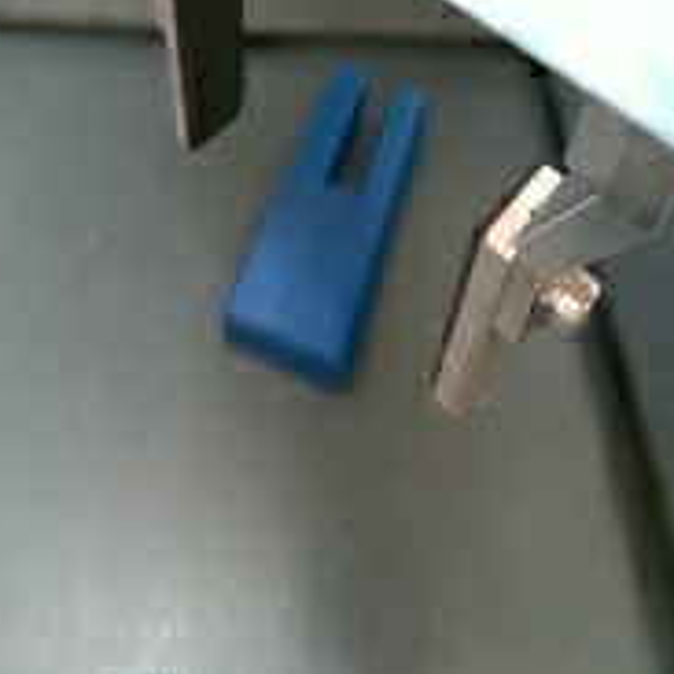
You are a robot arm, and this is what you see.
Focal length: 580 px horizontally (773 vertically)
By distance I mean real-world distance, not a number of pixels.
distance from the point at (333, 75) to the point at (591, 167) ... 14 centimeters.
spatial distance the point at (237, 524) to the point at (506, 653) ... 7 centimeters.
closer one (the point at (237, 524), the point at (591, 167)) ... The point at (591, 167).
